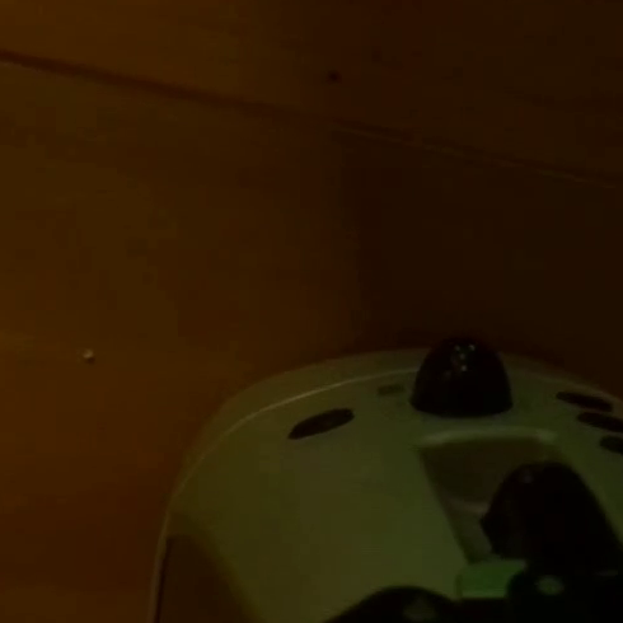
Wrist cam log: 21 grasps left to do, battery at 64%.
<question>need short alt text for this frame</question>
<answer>Pale rounded casing with black dome, dimly lit</answer>
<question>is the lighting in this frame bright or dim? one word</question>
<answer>Dim</answer>
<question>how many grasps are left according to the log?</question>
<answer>There are 21 grasps left to do.</answer>
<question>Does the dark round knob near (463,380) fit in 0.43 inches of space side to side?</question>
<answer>No.</answer>
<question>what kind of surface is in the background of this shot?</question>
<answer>It's a brownish-orange surface that looks like wood, with a thin seam line running across it.</answer>
